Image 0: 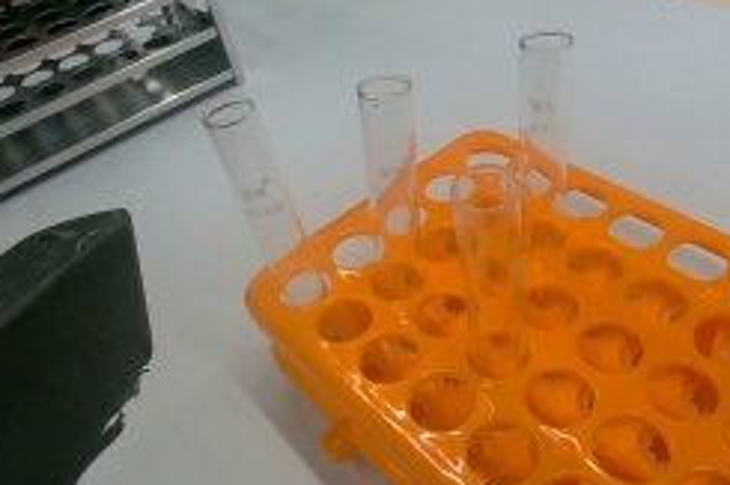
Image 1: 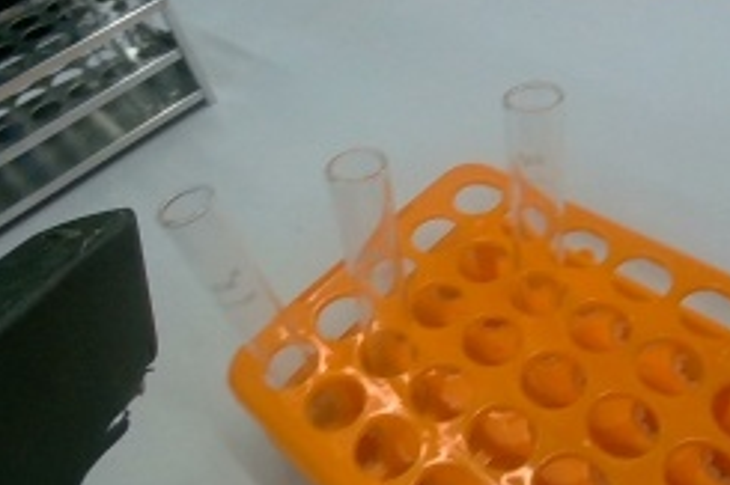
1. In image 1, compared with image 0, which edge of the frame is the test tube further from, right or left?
left
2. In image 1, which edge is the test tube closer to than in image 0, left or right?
right
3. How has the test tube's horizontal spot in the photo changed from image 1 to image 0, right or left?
left
